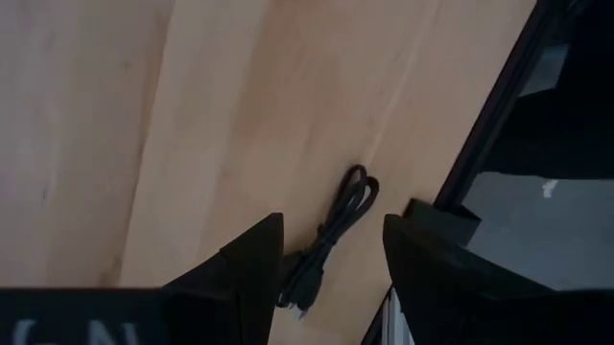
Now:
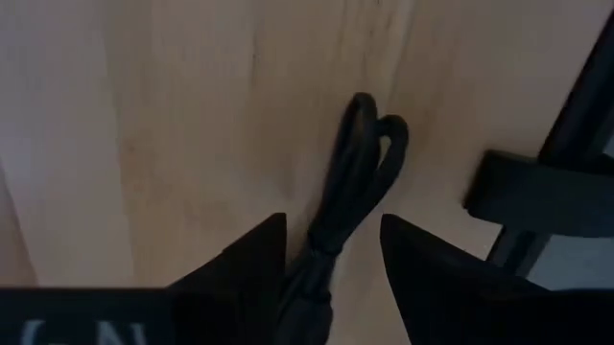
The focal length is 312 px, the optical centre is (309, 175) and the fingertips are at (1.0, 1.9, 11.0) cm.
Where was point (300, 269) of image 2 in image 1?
[314, 250]
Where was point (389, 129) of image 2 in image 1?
[370, 183]
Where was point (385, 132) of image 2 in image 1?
[368, 184]
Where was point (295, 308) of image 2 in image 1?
[308, 274]
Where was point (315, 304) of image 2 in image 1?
[319, 273]
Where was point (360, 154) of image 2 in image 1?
[354, 192]
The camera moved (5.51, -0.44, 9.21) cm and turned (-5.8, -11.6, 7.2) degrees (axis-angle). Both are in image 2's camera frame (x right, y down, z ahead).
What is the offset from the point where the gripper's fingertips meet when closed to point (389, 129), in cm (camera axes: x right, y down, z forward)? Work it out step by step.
Match in image 1: (370, 183)
Lens distortion: small
With the camera's turn undone = (370, 183) rotated by (5.8, 11.6, -7.2) degrees = (438, 138)
Parallax in x = 438 − 389 = 49 px
Pixels from centre = 438 − 309 = 129 px
Depth = (focal length × move right − pixels from centre × move ahead) ÷ parallax = (312 × 5.51 − 129 × 9.21) ÷ 49 = (1719.12 − 1188.09) ÷ 49 = 531.03 ÷ 49 = 10.8 cm
Right of the camera = (x − centre x) × depth ÷ focal length = (389 − 309) × 10.8 ÷ 312 = 2.8 cm
Down from the camera = (y − centre y) × depth ÷ focal length = (129 − 175) × 10.8 ÷ 312 = -1.6 cm
From the fingertips = (right, down, depth) − fingertips = (2.8, -1.6, 10.8) − (1.0, 1.9, 11.0) = (1.8, -3.5, -0.2) cm
Between the fingers? no
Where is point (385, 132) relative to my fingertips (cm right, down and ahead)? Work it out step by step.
Match in image 1: (368, 184)
Lens distortion: small
With the camera's turn undone = (368, 184) rotated by (5.8, 11.6, -7.2) degrees = (436, 140)
Parallax in x = 436 − 385 = 51 px
Pixels from centre = 436 − 309 = 127 px
Depth = (focal length × move right − pixels from centre × move ahead) ÷ parallax = (312 × 5.51 − 127 × 9.21) ÷ 51 = (1719.12 − 1169.67) ÷ 51 = 549.45 ÷ 51 = 10.8 cm
Right of the camera = (x − centre x) × depth ÷ focal length = (385 − 309) × 10.8 ÷ 312 = 2.6 cm
Down from the camera = (y − centre y) × depth ÷ focal length = (132 − 175) × 10.8 ÷ 312 = -1.5 cm
From the fingertips = (right, down, depth) − fingertips = (2.6, -1.5, 10.8) − (1.0, 1.9, 11.0) = (1.6, -3.4, -0.2) cm
Between the fingers? no
